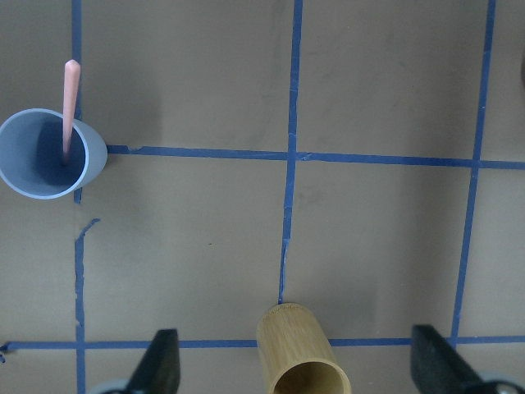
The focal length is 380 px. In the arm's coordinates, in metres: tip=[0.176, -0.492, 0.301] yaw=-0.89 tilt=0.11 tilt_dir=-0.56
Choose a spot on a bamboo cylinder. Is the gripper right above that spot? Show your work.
Bamboo cylinder: at (296, 355)
Going straight down, the gripper lands at: (248, 226)
Gap right in the image ~ 0.037 m
Gap up in the image ~ -0.108 m
Image right, in the arm's axes = (cos(yaw), sin(yaw)) = (cos(-0.89), sin(-0.89)) = (0.629, -0.777)
Image up, in the arm's axes = (-sin(yaw), cos(yaw)) = (0.777, 0.629)
Move = gap right * image right + gap up * image up = 0.037 * (0.629, -0.777) + (-0.108) * (0.777, 0.629) = (-0.061, -0.097) m
Goal = tip + move = (0.176, -0.492) + (-0.061, -0.097) = (0.115, -0.589) m
Length of the move = sqrt((-0.061)**2 + (-0.097)**2) = 0.115 m
Lined up (within 0.02 m)? 0.115 >= 0.02, so no
